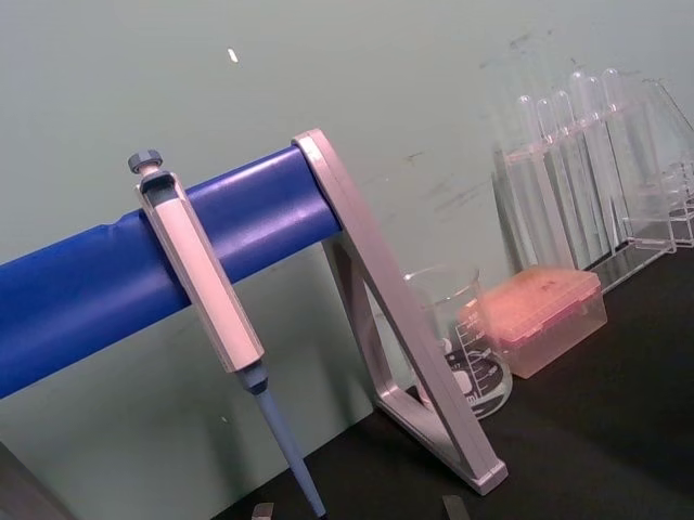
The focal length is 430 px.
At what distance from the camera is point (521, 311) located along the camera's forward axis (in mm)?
493

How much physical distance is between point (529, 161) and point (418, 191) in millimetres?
173

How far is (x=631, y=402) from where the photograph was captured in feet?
1.30

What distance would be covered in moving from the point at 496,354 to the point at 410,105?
1.020 feet

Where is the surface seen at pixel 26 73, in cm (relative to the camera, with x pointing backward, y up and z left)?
(-38.2, 16.3, 29.1)

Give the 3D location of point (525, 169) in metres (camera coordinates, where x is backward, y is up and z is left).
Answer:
(-0.588, 0.116, -0.244)

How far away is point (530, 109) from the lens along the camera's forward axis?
0.59 metres

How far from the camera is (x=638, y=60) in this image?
2.194 ft

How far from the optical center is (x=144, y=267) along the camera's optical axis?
253 mm

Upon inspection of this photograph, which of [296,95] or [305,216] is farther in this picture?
[296,95]

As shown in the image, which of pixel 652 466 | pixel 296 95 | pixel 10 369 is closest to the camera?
pixel 10 369

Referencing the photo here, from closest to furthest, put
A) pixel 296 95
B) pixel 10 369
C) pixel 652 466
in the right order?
pixel 10 369, pixel 652 466, pixel 296 95

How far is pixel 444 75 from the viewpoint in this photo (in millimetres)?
542

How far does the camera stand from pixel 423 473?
1.342 ft

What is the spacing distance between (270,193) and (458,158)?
34.6cm

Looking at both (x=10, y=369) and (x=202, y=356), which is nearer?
(x=10, y=369)

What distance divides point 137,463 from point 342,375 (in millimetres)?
235

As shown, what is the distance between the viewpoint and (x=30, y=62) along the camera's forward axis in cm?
38.3

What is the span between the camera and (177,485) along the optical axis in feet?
1.49

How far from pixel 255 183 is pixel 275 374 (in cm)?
27.2

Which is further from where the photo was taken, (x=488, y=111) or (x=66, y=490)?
(x=488, y=111)

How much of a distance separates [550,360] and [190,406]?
15.83 inches

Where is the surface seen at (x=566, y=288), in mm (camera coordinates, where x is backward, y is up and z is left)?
(-499, -41, -255)
